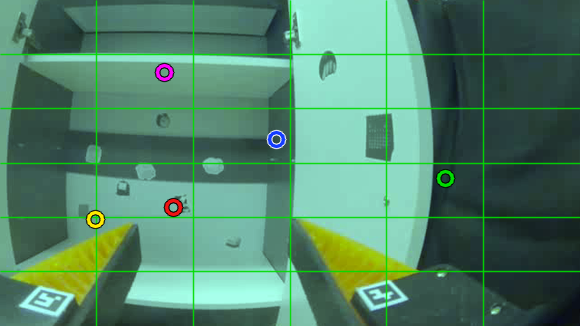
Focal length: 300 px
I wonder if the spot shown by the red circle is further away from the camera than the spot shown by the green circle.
no
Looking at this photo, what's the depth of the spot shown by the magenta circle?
45.4 cm
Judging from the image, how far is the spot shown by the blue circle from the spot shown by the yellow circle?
49.0 cm
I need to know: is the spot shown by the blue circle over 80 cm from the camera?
no
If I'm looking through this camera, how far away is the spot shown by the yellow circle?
58.4 cm
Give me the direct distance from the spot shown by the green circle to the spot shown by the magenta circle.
103.7 cm
